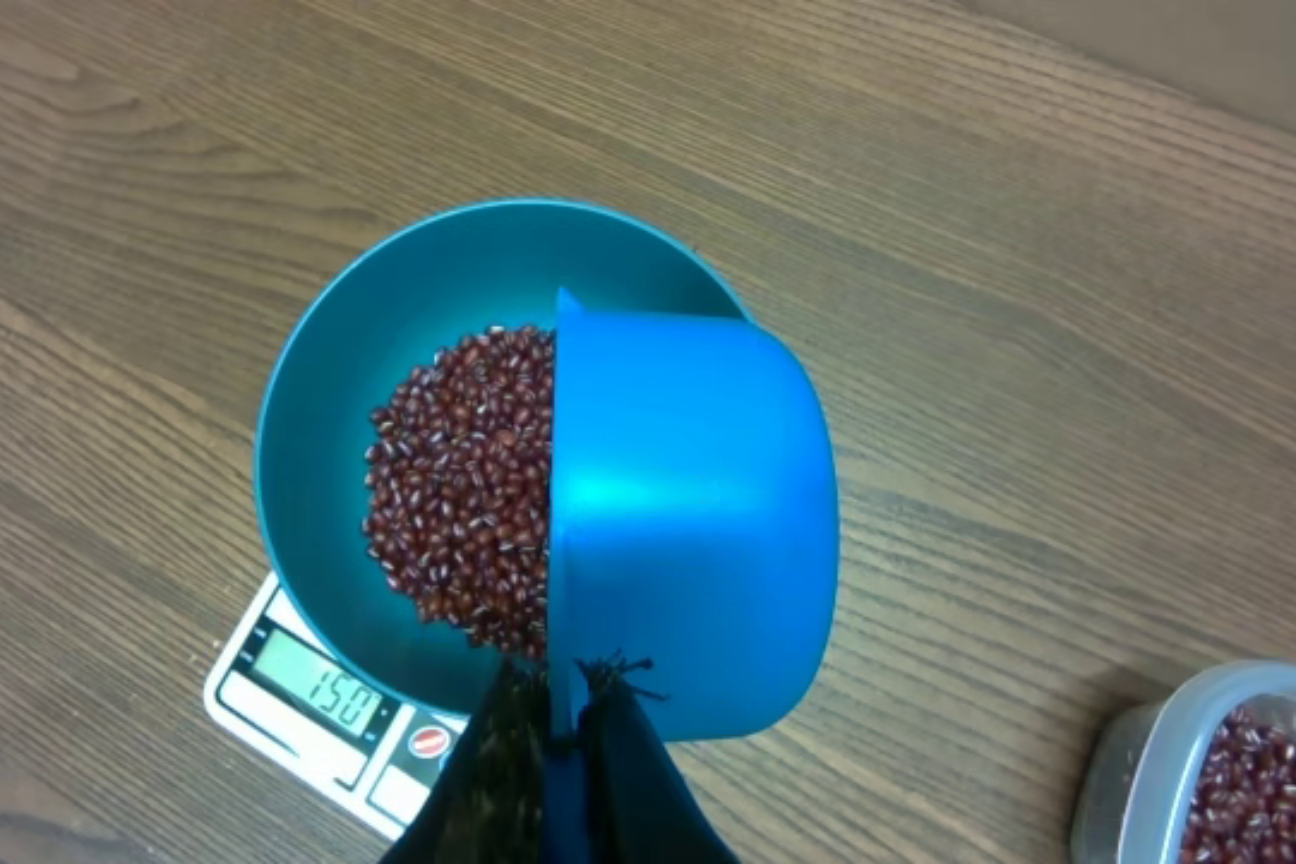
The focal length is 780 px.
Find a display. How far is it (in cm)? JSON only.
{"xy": [344, 699], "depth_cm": 30.1}
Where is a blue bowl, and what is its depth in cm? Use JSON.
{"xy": [469, 274], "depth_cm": 28.6}
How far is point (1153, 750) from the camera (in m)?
0.247
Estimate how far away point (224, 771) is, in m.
0.310
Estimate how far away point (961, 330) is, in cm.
35.8
